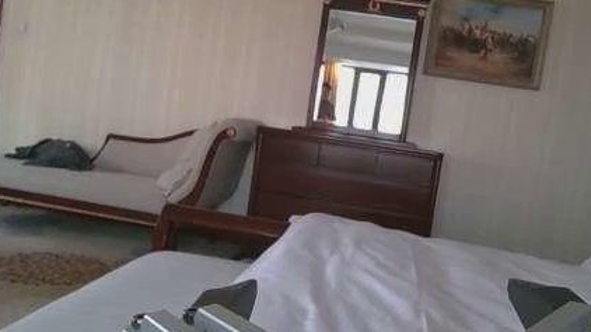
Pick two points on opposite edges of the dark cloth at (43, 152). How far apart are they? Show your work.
Real span ≈ 46.5 cm
Edge pixels: (16, 149), (89, 157)
Apparent span = sqrt((89 - 16)^2 + (157 - 149)^2) = 73 px
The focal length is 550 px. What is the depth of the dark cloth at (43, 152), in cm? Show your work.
Distance = focal length * real span / apparent span = 550 * 46.5 / 73 = 350.3 cm
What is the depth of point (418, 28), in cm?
368.0
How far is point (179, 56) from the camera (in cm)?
380.3
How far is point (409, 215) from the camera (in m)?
3.333
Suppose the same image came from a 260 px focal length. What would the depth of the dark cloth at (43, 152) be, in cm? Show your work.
Distance = focal length * real span / apparent span = 260 * 46.5 / 73 = 165.6 cm
